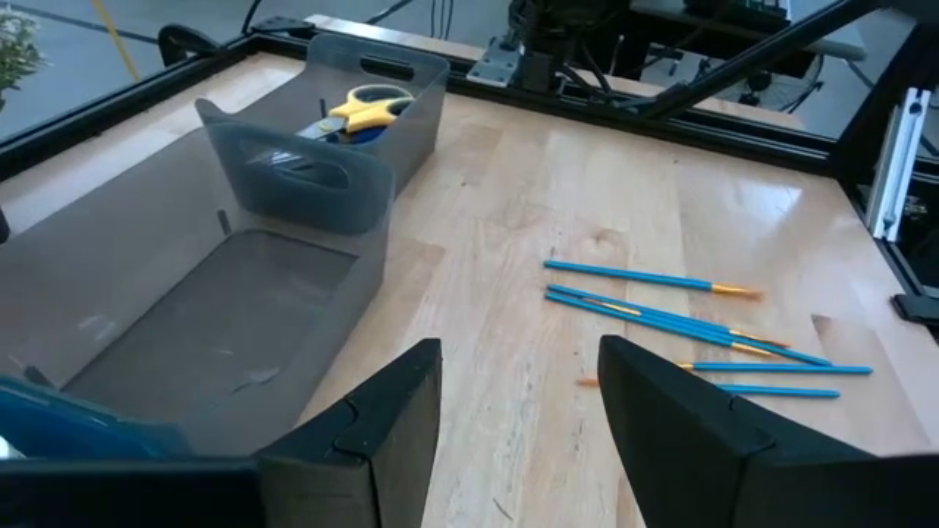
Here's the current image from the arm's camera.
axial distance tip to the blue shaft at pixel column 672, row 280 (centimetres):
24.3
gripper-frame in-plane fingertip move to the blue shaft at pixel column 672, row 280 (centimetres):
14.2 right, then 7.8 down
